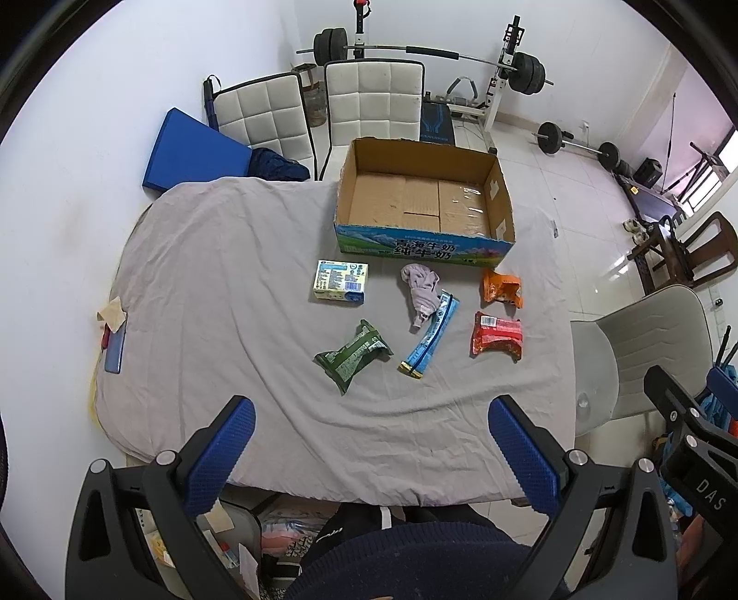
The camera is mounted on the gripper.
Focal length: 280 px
What's the z-distance of the point at (256, 89) from the camera? In inches, please. Leave out the unit. -> 27.0
Estimate how far the point at (334, 121) lies from the point at (392, 253) in the physical scene. In inches, please. Leave out the unit. -> 29.4
Need depth of the point at (342, 136) from the camera. In inches, please. Leave out the unit. -> 37.8
Any idea how far the point at (442, 235) is from the point at (256, 89)? In inches, please. Leave out the unit. -> 33.3
The point at (440, 91) or the point at (392, 253): which one is farther away from the camera? -> point at (440, 91)
